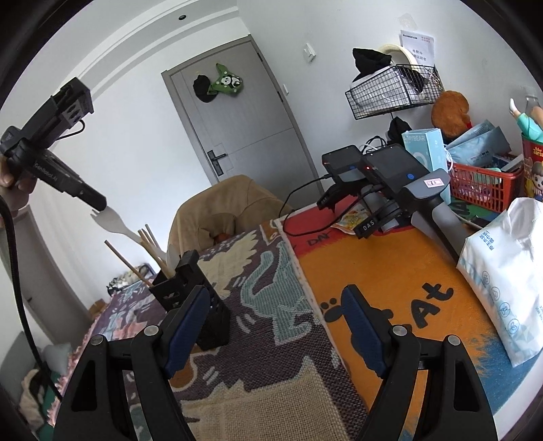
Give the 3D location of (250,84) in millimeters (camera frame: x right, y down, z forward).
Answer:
(-209, -1285, 1457)

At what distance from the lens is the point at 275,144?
169.0 centimetres

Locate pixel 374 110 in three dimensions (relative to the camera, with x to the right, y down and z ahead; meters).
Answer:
(0.257, -0.320, 0.428)

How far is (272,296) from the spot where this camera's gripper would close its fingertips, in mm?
192

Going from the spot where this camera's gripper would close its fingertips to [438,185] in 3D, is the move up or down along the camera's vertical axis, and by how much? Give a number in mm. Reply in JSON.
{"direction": "up", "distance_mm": 96}

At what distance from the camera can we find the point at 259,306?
30.4 cm

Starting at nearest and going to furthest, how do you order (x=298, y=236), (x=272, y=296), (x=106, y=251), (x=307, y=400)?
(x=307, y=400)
(x=272, y=296)
(x=298, y=236)
(x=106, y=251)

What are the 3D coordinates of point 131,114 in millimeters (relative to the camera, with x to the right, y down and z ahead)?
(-1343, -1111, 1371)

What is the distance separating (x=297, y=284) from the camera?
30.0 centimetres

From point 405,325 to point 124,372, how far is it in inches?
17.80

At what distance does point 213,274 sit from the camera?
461 millimetres

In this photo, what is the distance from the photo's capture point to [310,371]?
0.565ft

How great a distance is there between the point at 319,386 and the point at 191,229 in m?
0.785

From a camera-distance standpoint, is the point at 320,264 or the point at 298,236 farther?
the point at 298,236

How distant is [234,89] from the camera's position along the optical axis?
4.506ft

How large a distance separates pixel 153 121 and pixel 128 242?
124.3 cm

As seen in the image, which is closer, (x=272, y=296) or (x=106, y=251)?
(x=272, y=296)

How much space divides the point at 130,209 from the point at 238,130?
1286mm

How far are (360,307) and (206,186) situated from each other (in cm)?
182.9

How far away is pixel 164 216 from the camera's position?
178.2 centimetres

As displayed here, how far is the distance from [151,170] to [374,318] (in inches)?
79.51

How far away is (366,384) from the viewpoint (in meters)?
0.141

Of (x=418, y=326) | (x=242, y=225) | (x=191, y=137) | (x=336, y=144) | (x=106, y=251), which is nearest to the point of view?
(x=418, y=326)

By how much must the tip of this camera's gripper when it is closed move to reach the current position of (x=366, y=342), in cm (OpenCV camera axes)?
(3.9, 1.1, -5.3)

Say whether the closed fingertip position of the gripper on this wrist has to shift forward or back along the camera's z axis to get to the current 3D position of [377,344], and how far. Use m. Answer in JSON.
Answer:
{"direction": "back", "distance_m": 0.062}

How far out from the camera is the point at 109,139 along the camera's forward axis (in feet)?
4.626

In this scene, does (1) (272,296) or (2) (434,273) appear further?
(1) (272,296)
